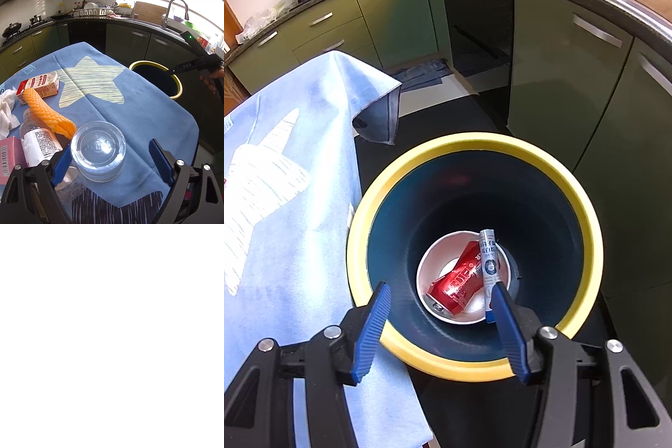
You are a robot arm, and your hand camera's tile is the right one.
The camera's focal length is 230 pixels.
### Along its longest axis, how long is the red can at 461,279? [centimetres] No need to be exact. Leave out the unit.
8

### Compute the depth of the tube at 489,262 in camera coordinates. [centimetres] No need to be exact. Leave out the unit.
30

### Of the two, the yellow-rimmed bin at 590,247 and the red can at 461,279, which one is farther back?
red can

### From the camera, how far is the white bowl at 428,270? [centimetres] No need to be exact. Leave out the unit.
33

